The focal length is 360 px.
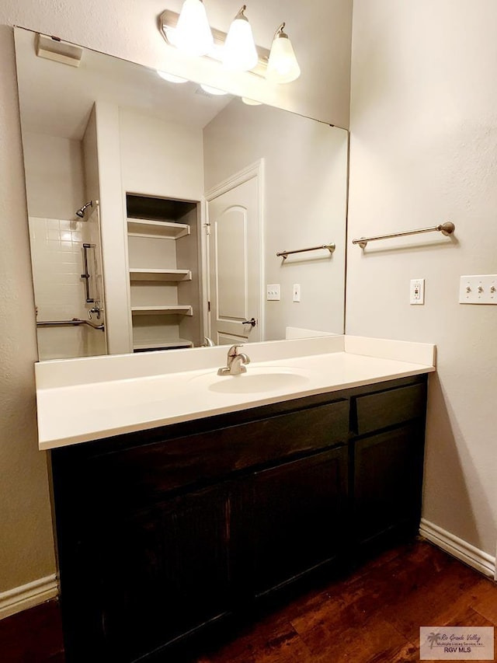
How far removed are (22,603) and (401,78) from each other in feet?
8.44

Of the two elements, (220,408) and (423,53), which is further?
(423,53)

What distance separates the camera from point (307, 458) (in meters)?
1.24

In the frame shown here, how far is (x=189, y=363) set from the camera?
5.04 feet

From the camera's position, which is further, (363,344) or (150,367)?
(363,344)

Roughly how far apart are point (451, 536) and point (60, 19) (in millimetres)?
2423

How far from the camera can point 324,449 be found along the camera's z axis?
1.28 metres

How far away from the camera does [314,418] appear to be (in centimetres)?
124

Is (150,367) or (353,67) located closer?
(150,367)

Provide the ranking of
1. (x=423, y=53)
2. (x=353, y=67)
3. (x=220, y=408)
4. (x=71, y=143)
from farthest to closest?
(x=353, y=67)
(x=423, y=53)
(x=71, y=143)
(x=220, y=408)

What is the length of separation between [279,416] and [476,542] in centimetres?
105

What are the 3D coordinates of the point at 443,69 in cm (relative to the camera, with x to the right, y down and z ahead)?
(77, -104, 143)

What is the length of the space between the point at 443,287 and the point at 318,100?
108 cm

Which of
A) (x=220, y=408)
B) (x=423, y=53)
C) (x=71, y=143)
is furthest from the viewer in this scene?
(x=423, y=53)

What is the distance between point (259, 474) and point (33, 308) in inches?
37.0

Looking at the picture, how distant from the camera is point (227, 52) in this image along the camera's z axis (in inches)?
55.9

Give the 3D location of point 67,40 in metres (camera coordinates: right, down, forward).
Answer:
(-0.60, -0.95, 1.18)

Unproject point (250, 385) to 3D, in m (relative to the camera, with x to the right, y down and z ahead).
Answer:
(0.01, 0.23, 1.51)

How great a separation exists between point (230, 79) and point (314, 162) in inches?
22.2

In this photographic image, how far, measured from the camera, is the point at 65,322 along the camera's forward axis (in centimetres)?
129

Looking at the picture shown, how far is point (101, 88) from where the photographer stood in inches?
51.3

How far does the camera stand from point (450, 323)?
1.47 meters

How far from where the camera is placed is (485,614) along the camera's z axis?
49.0 inches
